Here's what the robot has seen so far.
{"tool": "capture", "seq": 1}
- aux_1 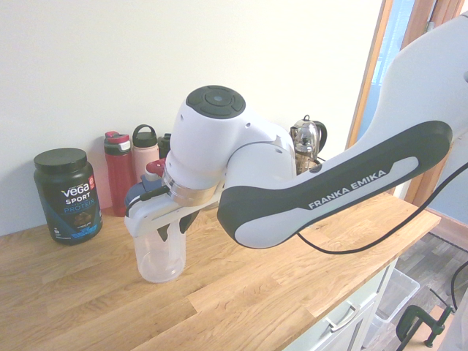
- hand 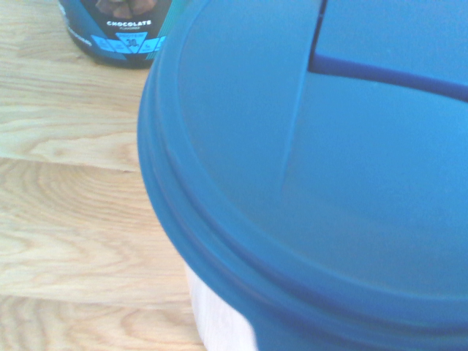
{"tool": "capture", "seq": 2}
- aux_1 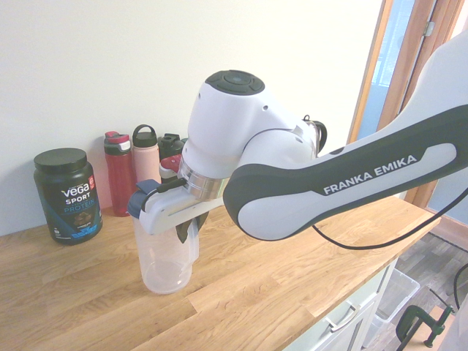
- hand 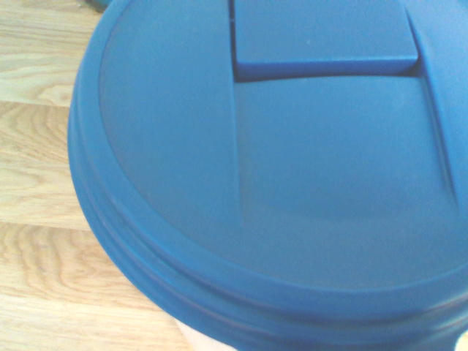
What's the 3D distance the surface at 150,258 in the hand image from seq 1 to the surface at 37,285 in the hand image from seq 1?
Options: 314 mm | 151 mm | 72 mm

72 mm

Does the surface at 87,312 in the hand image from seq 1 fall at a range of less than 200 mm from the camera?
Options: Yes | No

No

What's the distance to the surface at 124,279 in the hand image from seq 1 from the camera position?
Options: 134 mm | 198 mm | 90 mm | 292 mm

292 mm

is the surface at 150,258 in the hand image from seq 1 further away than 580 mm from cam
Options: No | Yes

No

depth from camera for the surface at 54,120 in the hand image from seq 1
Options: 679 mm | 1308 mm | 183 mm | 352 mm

352 mm

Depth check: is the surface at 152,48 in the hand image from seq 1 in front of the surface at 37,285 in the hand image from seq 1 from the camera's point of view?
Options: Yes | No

No

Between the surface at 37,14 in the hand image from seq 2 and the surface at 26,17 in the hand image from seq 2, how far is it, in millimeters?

10 mm

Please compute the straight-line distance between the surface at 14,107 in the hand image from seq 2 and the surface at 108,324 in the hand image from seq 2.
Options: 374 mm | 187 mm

187 mm

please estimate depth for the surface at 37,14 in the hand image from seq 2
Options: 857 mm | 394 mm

394 mm

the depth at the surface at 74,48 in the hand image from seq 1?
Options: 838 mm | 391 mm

391 mm

